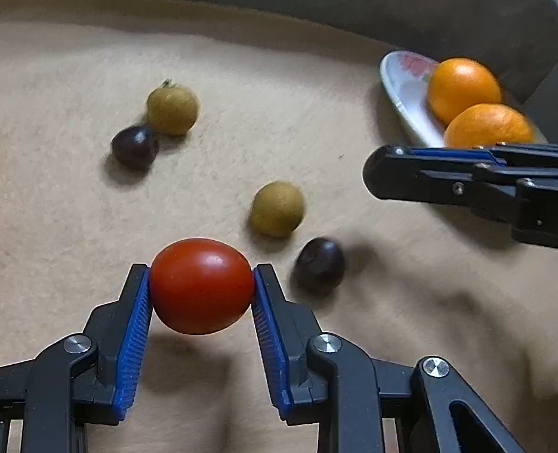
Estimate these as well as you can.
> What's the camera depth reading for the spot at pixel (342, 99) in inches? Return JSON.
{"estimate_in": 10.4}
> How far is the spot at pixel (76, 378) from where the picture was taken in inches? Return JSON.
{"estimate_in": 2.7}
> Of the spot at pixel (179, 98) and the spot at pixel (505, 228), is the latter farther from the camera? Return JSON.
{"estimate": true}
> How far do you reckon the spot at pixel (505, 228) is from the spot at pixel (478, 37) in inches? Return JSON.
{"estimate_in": 9.7}
